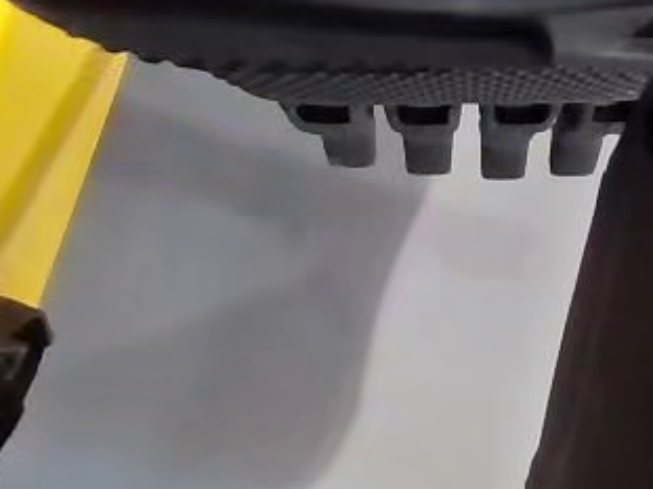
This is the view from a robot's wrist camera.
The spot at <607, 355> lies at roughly 2.3 in from the camera.
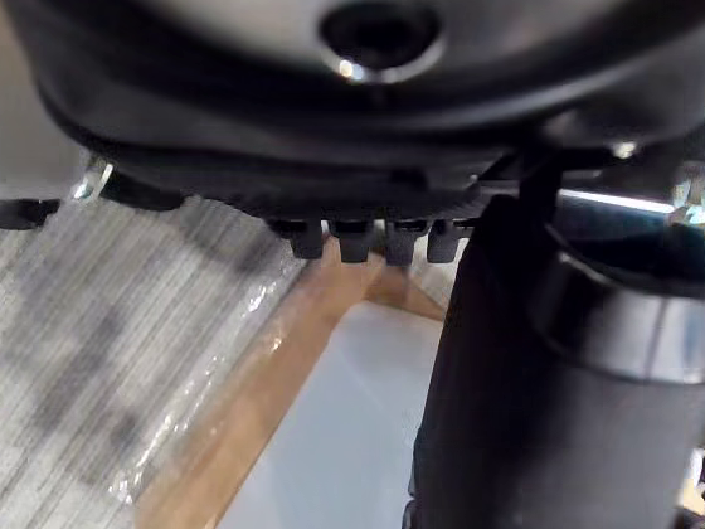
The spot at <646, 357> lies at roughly 1.5 in from the camera.
